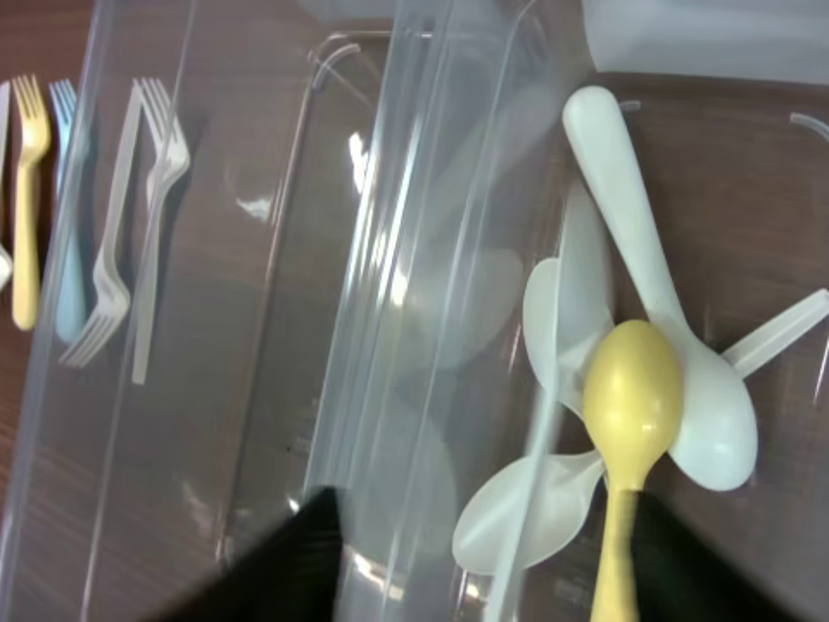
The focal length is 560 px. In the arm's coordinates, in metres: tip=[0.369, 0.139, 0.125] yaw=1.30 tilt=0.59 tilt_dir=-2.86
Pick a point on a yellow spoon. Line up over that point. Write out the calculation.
Yellow spoon: pixel (634, 377)
Spot straight below the gripper: (585, 430)
Gap right in the image ≈ 0.017 m
Gap up in the image ≈ 0.018 m
Image right, in the arm's axes = (cos(yaw), sin(yaw)) = (cos(1.30), sin(1.30)) = (0.267, 0.964)
Image up, in the arm's axes = (-sin(yaw), cos(yaw)) = (-0.964, 0.267)
Move = gap right · image right + gap up · image up = 0.017 · (0.267, 0.964) + 0.018 · (-0.964, 0.267) = (-0.013, 0.021) m
New position = tip + move = (0.369, 0.139) + (-0.013, 0.021) = (0.356, 0.160) m
Distance to move = √((-0.013)² + 0.021²) = 0.025 m
Already lined up (within 0.02 m)? 0.025 ≥ 0.02, so no
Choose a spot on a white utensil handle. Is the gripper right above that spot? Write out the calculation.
White utensil handle: pixel (596, 128)
Spot straight below the gripper: (585, 430)
Gap right in the image ≈ 0.001 m
Gap up in the image ≈ 0.112 m
Image right, in the arm's axes = (cos(yaw), sin(yaw)) = (cos(1.30), sin(1.30)) = (0.267, 0.964)
Image up, in the arm's axes = (-sin(yaw), cos(yaw)) = (-0.964, 0.267)
Move = gap right · image right + gap up · image up = 0.001 · (0.267, 0.964) + 0.112 · (-0.964, 0.267) = (-0.108, 0.031) m
New position = tip + move = (0.369, 0.139) + (-0.108, 0.031) = (0.261, 0.170) m
Distance to move = √((-0.108)² + 0.031²) = 0.112 m
Lined up (within 0.02 m)? 0.112 ≥ 0.02, so no
